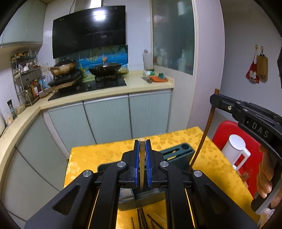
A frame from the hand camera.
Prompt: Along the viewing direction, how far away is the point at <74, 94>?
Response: 29.7 inches

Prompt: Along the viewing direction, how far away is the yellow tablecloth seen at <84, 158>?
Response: 15.0 inches

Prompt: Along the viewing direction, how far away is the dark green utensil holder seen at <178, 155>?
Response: 8.4 inches

